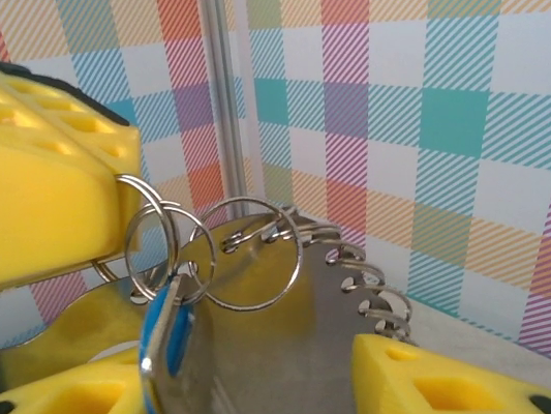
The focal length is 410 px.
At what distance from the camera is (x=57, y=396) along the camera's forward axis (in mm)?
66

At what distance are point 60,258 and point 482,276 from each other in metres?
0.644

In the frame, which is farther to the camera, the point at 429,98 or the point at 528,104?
the point at 429,98

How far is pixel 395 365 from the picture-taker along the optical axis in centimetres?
7.5

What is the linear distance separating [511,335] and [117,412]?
2.214 feet

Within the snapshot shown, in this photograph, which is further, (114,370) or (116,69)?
(116,69)

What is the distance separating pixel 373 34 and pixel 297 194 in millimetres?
341

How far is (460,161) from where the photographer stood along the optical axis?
0.569 m

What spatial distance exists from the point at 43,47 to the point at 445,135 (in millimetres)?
612

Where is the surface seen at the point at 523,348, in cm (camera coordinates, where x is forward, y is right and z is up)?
(57.6, 34.6, -19.7)

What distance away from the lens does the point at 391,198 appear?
671mm

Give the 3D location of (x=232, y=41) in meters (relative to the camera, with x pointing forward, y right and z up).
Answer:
(0.808, -0.087, 0.331)

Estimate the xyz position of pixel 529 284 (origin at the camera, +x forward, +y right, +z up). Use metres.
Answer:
(0.561, 0.346, -0.105)

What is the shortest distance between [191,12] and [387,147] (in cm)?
45.6

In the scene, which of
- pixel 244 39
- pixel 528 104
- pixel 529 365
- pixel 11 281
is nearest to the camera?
pixel 11 281

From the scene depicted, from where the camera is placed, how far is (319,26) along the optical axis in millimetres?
652

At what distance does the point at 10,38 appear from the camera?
0.575m

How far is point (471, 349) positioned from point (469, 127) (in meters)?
0.309

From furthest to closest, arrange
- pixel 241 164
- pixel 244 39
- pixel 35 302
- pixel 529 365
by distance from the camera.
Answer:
pixel 241 164, pixel 244 39, pixel 35 302, pixel 529 365

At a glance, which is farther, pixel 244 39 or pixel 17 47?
pixel 244 39

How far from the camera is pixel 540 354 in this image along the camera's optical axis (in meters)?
0.582

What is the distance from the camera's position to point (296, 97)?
0.741 metres

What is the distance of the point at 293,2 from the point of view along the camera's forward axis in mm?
673
